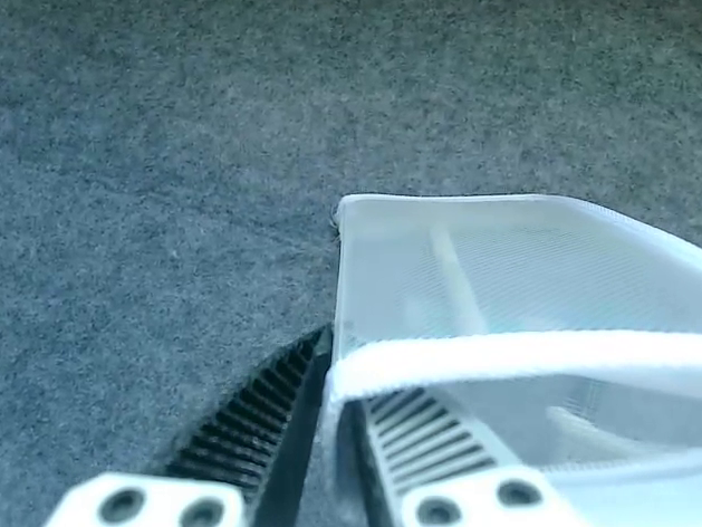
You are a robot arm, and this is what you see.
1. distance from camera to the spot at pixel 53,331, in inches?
Close to 11.3 in.
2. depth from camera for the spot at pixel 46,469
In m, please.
0.267 m or so.
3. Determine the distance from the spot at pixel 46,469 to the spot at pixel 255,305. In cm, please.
approx 13.9 cm
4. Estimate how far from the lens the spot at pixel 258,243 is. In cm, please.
About 29.3 cm from the camera.
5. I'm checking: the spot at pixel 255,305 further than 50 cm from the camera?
no
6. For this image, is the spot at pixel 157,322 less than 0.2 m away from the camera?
no
